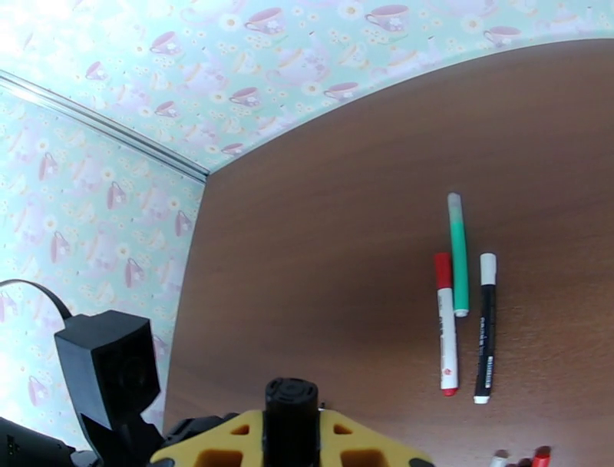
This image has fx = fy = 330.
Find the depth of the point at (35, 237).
Roughly 0.504 meters
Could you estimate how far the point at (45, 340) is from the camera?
Roughly 0.495 meters
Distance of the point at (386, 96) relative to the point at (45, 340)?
Roughly 0.797 meters
